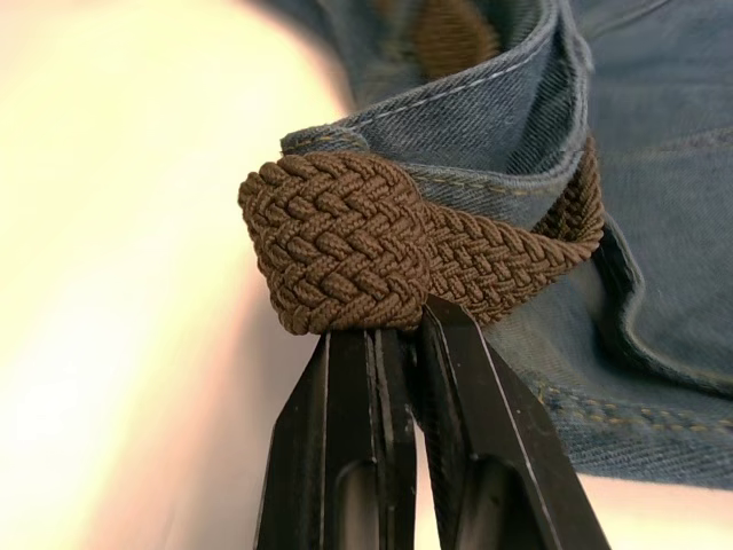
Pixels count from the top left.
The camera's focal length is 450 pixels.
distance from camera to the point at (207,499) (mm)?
Approx. 126 millimetres.
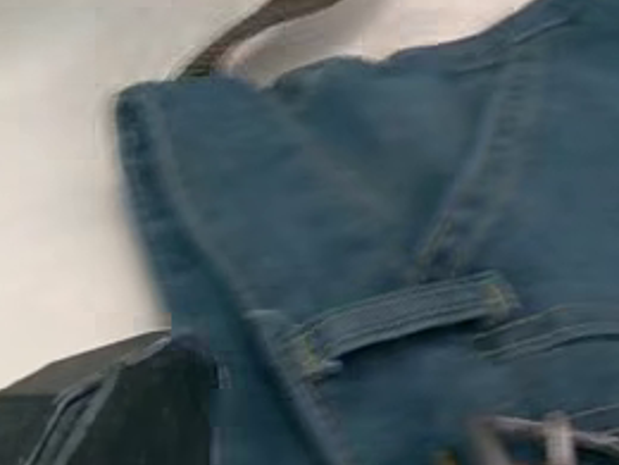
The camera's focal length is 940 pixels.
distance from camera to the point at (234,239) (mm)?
Approx. 225 millimetres.
